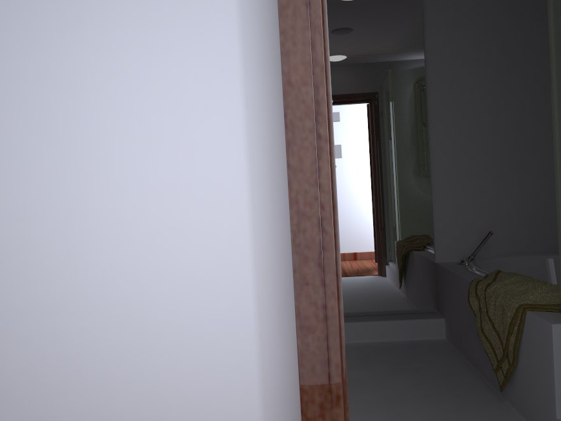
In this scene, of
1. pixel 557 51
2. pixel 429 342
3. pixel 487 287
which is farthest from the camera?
pixel 429 342

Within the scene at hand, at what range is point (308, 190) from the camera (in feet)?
3.48

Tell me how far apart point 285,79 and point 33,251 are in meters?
0.60

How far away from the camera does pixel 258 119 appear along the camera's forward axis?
1114 mm

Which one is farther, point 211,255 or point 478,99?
point 478,99

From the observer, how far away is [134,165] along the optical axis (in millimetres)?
1127

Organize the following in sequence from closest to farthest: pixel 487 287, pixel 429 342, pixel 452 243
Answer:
pixel 487 287 → pixel 429 342 → pixel 452 243

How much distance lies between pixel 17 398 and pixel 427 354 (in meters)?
2.54

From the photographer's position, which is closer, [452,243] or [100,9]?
[100,9]

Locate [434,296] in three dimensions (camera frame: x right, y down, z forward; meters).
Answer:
(1.00, 0.56, 3.72)

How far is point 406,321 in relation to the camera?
3.57 m

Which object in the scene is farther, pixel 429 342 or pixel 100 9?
pixel 429 342

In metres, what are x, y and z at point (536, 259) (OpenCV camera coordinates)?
(1.58, 0.30, 3.55)

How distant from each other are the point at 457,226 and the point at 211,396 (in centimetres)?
290

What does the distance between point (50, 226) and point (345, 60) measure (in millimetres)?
2890

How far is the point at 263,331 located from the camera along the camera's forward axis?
1125 mm

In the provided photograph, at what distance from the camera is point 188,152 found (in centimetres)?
112

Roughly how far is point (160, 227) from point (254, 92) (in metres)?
0.32

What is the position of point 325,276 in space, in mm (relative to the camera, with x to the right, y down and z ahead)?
(83, 122, 1068)

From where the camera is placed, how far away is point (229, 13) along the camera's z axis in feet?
3.65

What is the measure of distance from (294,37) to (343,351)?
60 centimetres

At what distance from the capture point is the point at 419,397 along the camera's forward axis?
2.59 m

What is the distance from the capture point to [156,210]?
113 cm
